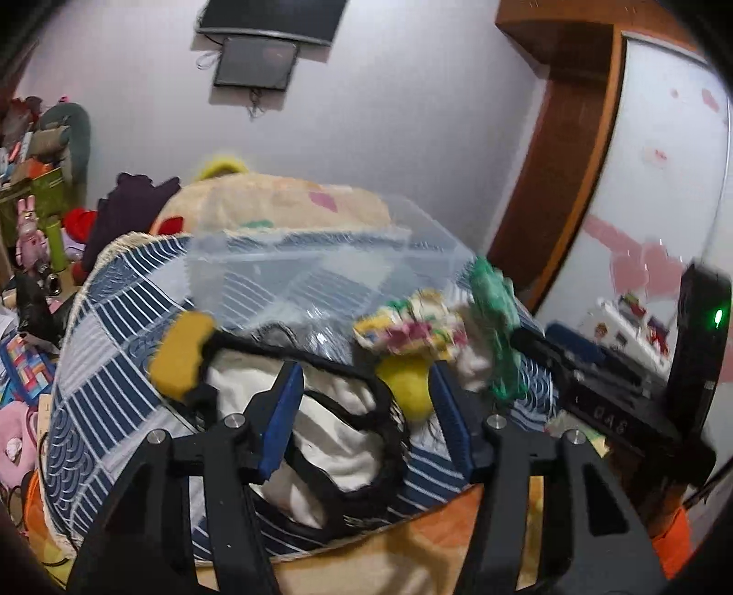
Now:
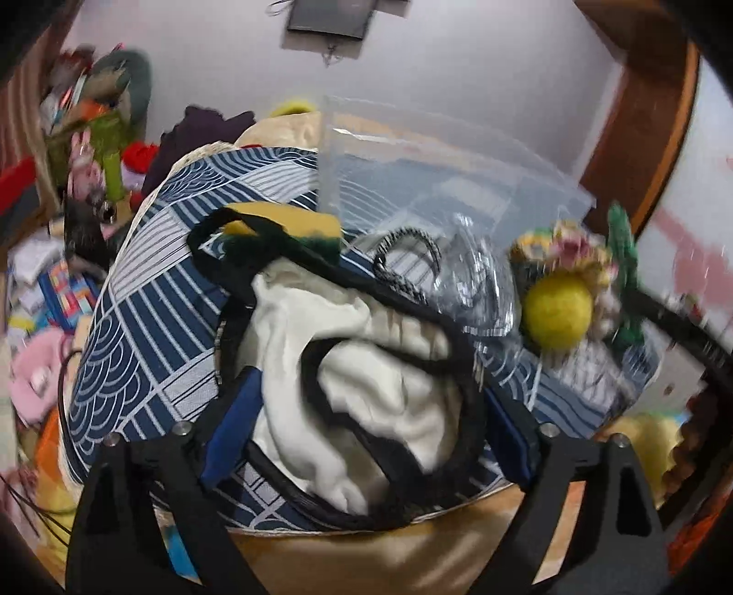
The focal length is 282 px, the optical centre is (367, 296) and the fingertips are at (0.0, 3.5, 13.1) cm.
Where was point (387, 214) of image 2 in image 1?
[263, 306]
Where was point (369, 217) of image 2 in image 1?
[246, 311]
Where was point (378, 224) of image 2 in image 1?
[253, 317]
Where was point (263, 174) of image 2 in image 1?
[169, 269]
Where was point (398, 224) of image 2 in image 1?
[267, 318]
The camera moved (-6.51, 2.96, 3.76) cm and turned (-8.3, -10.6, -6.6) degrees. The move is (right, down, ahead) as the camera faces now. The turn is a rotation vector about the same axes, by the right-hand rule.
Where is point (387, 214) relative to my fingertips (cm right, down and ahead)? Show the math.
Match in image 1: (263, 306)
Lens distortion: too large to triangulate
Estimated depth ≈ 19.1 cm
Right of the camera ≈ 1.4 cm
Down from the camera ≈ -5.7 cm
From the fingertips = (right, down, depth) - fingertips = (1.4, -5.7, 19.1) - (0.0, 3.5, 13.1) = (1.4, -9.2, 6.0) cm
If I closed now, would that point be between the fingertips? no
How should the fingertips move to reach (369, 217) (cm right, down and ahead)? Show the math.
Match in image 1: (246, 311)
Lens distortion: too large to triangulate
Estimated depth ≈ 19.1 cm
Right of the camera ≈ 0.1 cm
Down from the camera ≈ -5.5 cm
From the fingertips = (right, down, depth) - fingertips = (0.1, -5.5, 19.1) - (0.0, 3.5, 13.1) = (0.1, -9.0, 6.0) cm
If I closed now, would that point be between the fingertips? no
